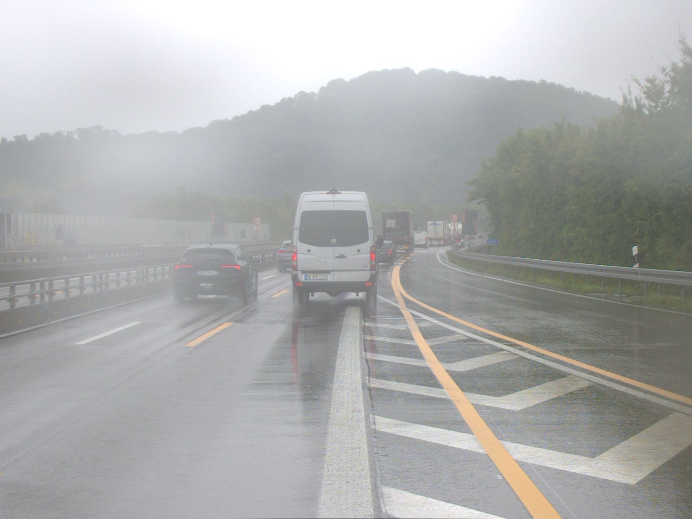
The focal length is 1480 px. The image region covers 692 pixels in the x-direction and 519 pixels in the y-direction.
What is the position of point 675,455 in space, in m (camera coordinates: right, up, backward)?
(2.31, -1.37, -10.39)

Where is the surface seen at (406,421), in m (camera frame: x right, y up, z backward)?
(0.51, -1.35, -12.44)

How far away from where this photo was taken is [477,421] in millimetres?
12657

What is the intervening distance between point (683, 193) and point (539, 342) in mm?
26914

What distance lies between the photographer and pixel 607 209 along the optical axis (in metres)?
60.0

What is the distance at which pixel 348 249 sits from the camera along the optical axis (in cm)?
3328

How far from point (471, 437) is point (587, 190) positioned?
54.3 metres

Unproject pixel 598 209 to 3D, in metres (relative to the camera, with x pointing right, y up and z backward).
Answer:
(10.89, 2.16, -63.91)

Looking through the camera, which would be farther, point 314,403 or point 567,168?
point 567,168

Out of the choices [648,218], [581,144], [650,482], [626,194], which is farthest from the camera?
[581,144]

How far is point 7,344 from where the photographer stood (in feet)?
74.1

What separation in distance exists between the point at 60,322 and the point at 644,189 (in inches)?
1103

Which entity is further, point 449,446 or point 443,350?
point 443,350

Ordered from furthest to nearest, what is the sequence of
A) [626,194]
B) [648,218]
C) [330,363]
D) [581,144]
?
[581,144] > [626,194] > [648,218] > [330,363]

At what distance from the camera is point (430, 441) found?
11.3 meters

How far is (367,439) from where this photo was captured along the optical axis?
37.6ft

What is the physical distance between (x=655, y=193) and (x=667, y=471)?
135 ft

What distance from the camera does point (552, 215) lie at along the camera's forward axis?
79.1m

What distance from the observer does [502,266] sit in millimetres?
69853

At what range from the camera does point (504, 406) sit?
13.8 metres

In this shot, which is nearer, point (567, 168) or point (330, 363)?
point (330, 363)

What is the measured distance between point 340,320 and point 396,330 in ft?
4.22

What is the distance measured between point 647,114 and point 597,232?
23.2 feet
